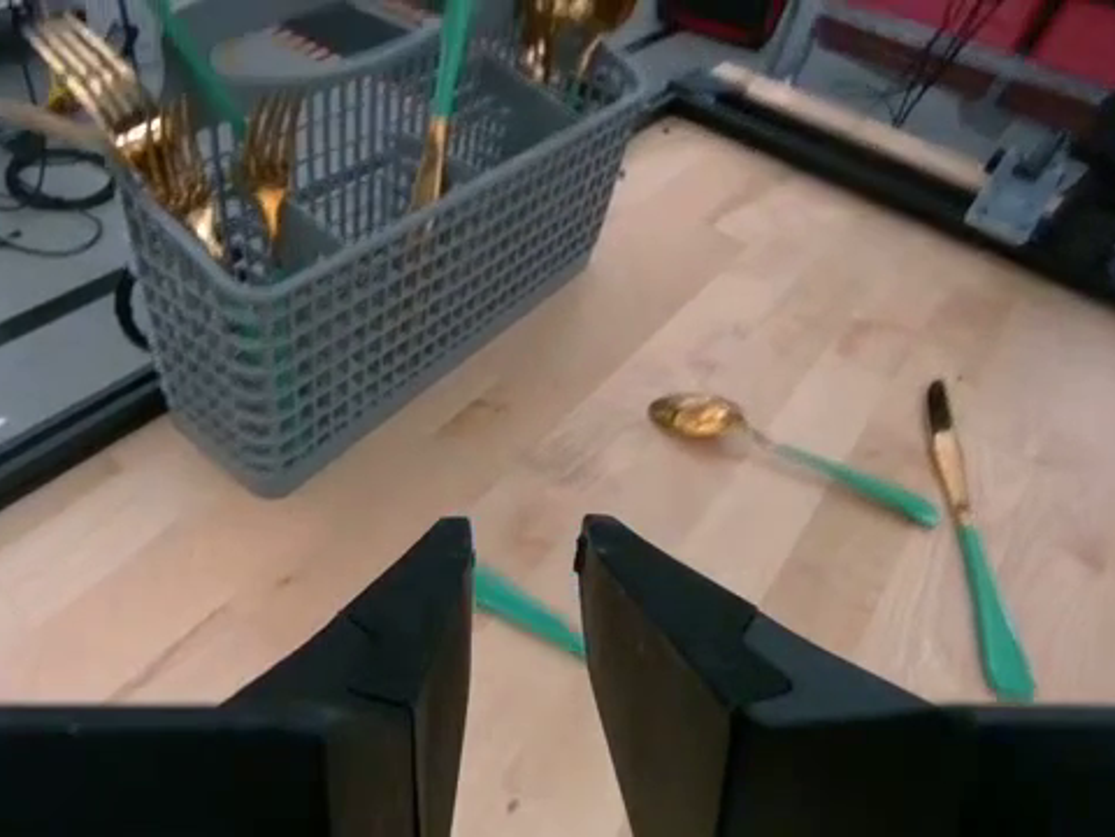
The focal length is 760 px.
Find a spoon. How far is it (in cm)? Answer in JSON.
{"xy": [698, 417], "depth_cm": 44.0}
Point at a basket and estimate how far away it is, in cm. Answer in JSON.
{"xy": [305, 340], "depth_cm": 32.0}
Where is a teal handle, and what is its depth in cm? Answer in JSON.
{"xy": [1006, 670], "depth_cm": 35.2}
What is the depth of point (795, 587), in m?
0.375
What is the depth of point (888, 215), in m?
0.646
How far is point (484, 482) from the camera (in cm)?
39.8
